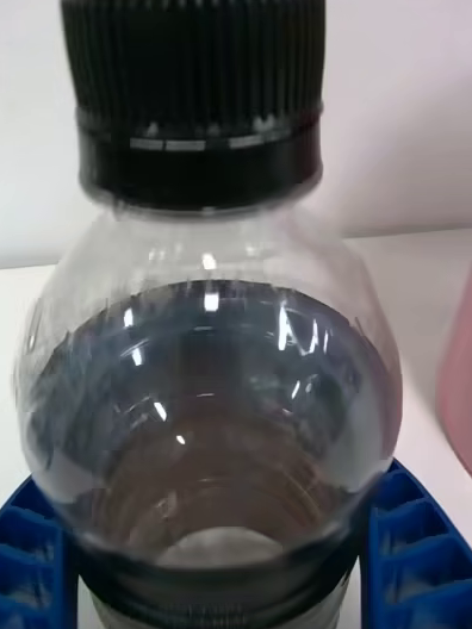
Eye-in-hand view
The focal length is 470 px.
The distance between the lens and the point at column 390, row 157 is 13 inches.
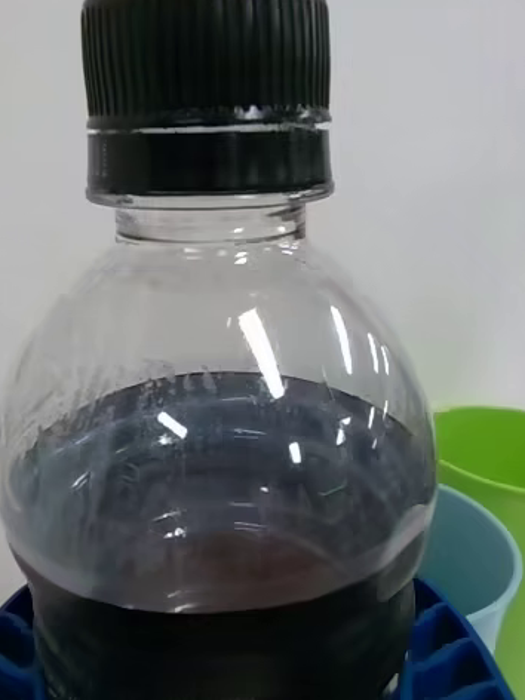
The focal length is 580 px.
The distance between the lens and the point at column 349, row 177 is 16 inches.
